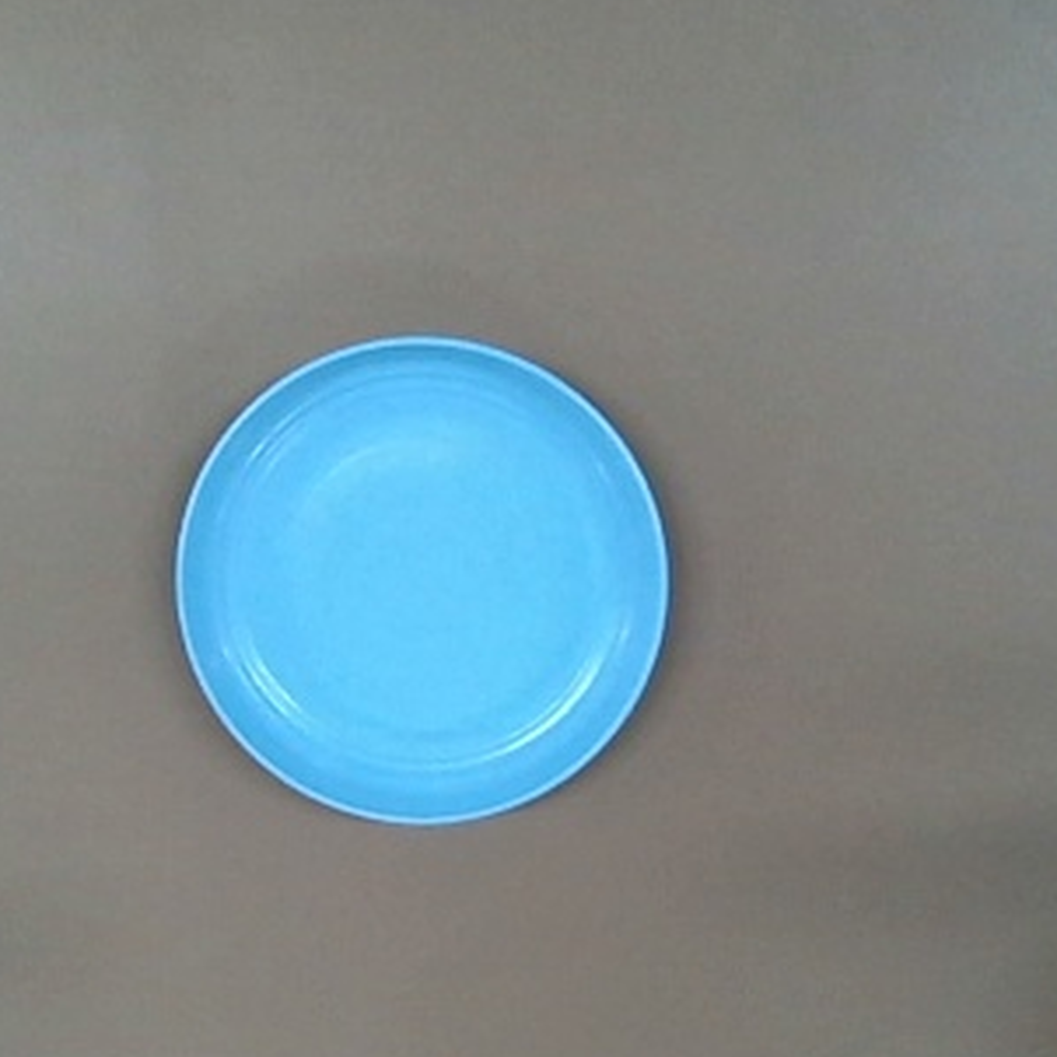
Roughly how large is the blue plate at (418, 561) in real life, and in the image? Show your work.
Actual span: about 20.3 cm
Edge pixels: (176, 579), (666, 579)
Apparent span = 666 - 176 = 490 px
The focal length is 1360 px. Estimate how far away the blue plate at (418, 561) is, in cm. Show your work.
Depth = focal length * actual span / apparent span = 1360 * 20.3 / 490 = 56.3 cm
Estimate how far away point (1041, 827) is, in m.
0.588
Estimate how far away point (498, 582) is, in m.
0.570
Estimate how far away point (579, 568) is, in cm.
56.7
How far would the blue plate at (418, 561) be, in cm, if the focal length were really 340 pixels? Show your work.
Depth = focal length * actual span / apparent span = 340 * 20.3 / 490 = 14.1 cm
